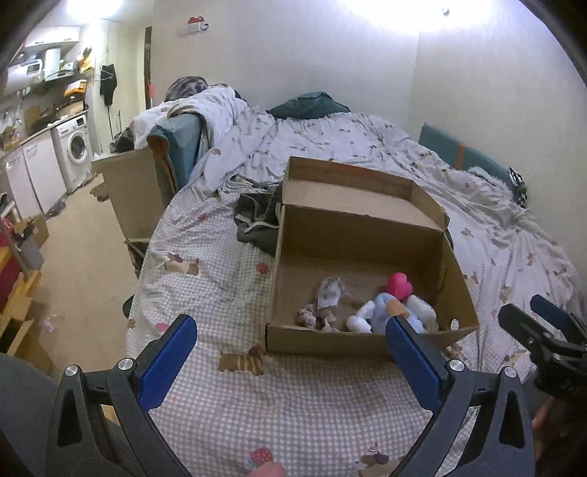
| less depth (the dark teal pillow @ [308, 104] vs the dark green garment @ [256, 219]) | the dark green garment |
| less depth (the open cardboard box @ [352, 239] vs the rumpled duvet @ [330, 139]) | the open cardboard box |
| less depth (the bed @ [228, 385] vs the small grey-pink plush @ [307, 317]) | the bed |
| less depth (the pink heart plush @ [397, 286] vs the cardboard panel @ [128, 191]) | the pink heart plush |
